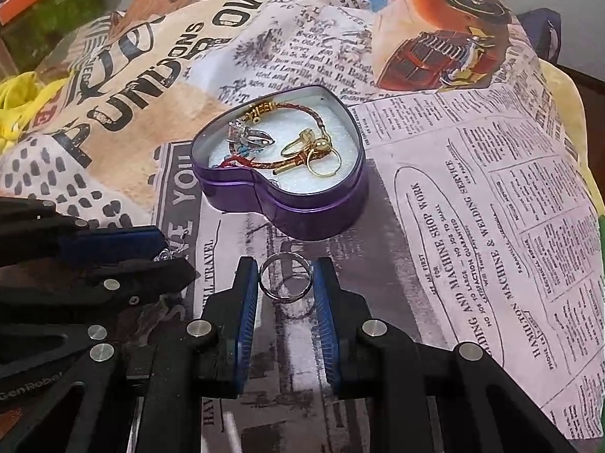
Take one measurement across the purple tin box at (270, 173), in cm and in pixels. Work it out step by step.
Real size: about 9.4 cm
Endpoints: (204, 193), (363, 147)
Apparent size = sqrt((363 - 204)^2 + (193 - 147)^2) = 166 px
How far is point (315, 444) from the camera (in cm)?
9.6
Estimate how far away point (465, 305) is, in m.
0.127
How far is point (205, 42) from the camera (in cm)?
29.6
